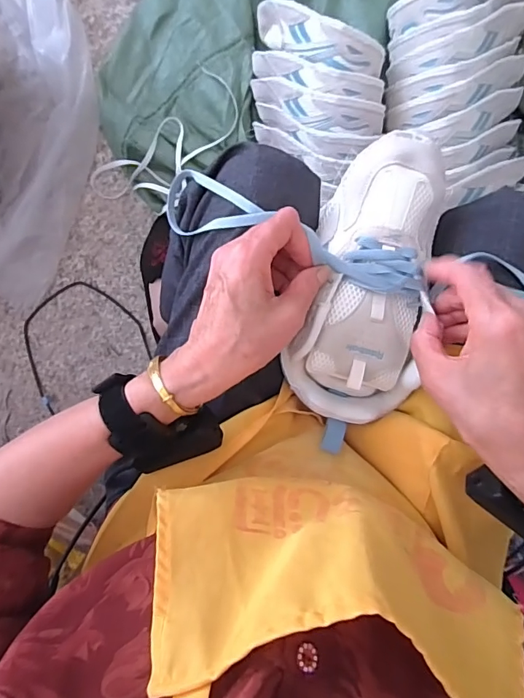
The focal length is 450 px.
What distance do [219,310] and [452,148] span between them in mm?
531

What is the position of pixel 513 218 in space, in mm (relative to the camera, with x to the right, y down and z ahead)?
(195, -101, 353)

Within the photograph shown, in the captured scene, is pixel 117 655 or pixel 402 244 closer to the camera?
pixel 117 655

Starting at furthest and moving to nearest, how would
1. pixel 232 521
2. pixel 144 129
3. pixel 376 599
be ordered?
1. pixel 144 129
2. pixel 232 521
3. pixel 376 599

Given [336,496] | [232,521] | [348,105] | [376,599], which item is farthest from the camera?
[348,105]

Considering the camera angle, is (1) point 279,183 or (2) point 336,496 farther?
(1) point 279,183

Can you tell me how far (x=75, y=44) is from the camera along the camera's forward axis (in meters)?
0.74

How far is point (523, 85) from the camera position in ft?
2.33

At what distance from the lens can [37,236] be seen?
794 millimetres

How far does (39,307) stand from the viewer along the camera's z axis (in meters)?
0.82

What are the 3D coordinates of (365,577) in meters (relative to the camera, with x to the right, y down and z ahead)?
(0.050, 0.111, 0.215)

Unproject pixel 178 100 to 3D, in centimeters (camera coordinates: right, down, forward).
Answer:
(-14.6, -43.1, 78.3)

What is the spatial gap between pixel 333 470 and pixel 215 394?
130mm

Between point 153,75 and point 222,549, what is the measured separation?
801 mm

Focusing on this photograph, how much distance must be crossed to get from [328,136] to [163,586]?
0.62m

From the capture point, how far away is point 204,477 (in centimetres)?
37.4

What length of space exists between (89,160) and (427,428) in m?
0.73

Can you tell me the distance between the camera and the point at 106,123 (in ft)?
2.51

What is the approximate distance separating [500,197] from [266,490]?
0.981 ft

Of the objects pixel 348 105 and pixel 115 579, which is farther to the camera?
pixel 348 105

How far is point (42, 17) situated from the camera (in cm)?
75.5

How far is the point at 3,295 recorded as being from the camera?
81.2 cm

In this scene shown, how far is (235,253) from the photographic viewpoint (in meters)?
0.30
